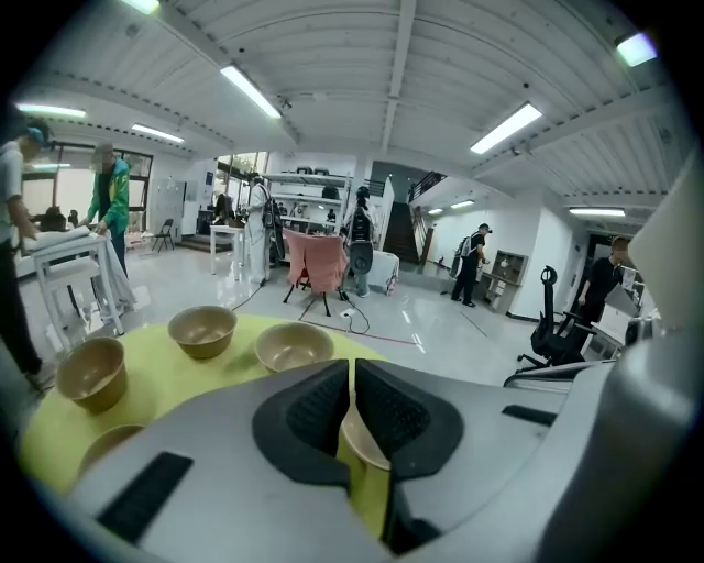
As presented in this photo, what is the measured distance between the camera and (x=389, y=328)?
73.64 inches

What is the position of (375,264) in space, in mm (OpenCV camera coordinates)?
(439, -224, 2822)

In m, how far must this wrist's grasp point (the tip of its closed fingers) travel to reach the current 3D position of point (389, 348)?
1.594

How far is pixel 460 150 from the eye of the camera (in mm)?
2435

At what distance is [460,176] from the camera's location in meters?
3.105

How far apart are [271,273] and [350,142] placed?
10.917ft

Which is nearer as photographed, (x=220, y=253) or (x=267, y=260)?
(x=267, y=260)

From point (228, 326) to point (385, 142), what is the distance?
3736 millimetres

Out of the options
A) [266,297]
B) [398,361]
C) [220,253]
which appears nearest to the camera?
[398,361]

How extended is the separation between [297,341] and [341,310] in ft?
5.853

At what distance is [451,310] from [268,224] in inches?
127.86

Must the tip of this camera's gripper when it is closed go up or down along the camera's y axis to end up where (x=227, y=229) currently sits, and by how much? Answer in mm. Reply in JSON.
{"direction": "up", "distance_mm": 797}

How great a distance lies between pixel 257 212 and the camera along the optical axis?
2.014 m

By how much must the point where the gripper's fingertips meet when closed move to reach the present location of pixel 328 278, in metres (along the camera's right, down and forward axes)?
(-0.237, -0.040, 1.632)

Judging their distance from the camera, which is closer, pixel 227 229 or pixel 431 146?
pixel 227 229

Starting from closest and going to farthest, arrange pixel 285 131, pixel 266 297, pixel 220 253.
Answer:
pixel 266 297
pixel 285 131
pixel 220 253

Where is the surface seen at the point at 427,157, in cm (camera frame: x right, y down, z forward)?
(173.3, -269.0, 305.8)

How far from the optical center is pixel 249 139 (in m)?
3.082

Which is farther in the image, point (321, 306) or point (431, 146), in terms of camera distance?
point (431, 146)

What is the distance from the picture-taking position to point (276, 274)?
2.875 m

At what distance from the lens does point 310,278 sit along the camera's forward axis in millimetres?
1717

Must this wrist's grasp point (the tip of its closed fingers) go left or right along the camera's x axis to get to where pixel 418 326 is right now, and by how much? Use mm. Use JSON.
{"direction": "right", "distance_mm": 876}

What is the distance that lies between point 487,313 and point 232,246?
21.457 ft

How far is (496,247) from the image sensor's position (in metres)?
3.454

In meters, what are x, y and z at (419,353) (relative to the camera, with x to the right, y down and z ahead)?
(0.692, 0.759, 1.498)

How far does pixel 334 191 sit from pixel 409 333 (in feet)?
9.284

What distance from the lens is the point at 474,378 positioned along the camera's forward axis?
120.4 cm
